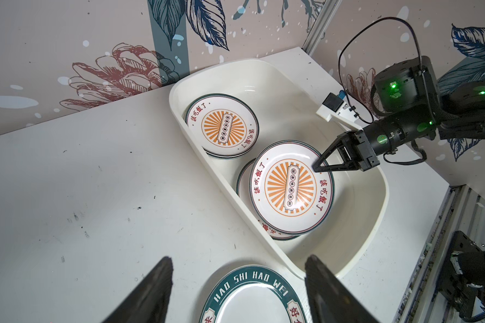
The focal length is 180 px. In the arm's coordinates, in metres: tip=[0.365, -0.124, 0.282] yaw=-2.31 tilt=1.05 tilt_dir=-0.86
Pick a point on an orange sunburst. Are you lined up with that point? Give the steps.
Orange sunburst: at (213, 122)
Where the gripper would land if lowered straight down: (203, 280)
Offset right in the picture ≈ -0.006 m, after correcting for the viewing angle (in raw pixels, the point is right of the landing spot)
Offset up in the picture ≈ 0.308 m
Picture right, in the arm's axes = (cos(yaw), sin(yaw)) = (cos(-2.31), sin(-2.31)) = (-0.674, -0.739)
Picture up, in the arm's axes = (-sin(yaw), cos(yaw)) = (0.739, -0.674)
Move = offset right * picture right + offset up * picture up = -0.006 * (-0.674, -0.739) + 0.308 * (0.739, -0.674) = (0.232, -0.203) m
Target = tip + move = (0.365, -0.124) + (0.232, -0.203) = (0.597, -0.327) m
Length of the move = sqrt(0.232^2 + (-0.203)^2) = 0.308 m
Lined up (within 0.02 m)? 0.308 >= 0.02, so no
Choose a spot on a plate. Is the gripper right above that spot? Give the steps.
Plate: at (253, 297)
Where the gripper would land if lowered straight down: (203, 280)
Offset right in the picture ≈ 0.087 m
Offset up in the picture ≈ -0.024 m
Picture right, in the arm's axes = (cos(yaw), sin(yaw)) = (cos(-2.31), sin(-2.31)) = (-0.674, -0.739)
Picture up, in the arm's axes = (-sin(yaw), cos(yaw)) = (0.739, -0.674)
Move = offset right * picture right + offset up * picture up = 0.087 * (-0.674, -0.739) + (-0.024) * (0.739, -0.674) = (-0.076, -0.048) m
Target = tip + move = (0.365, -0.124) + (-0.076, -0.048) = (0.289, -0.172) m
Length of the move = sqrt((-0.076)^2 + (-0.048)^2) = 0.090 m
Lined up (within 0.02 m)? 0.090 >= 0.02, so no
